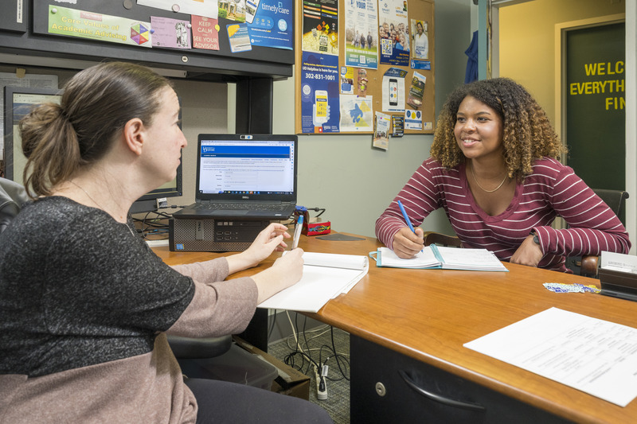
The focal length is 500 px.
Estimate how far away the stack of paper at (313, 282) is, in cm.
119.1
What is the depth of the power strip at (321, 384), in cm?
207.0
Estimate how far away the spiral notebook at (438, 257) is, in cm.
139.4
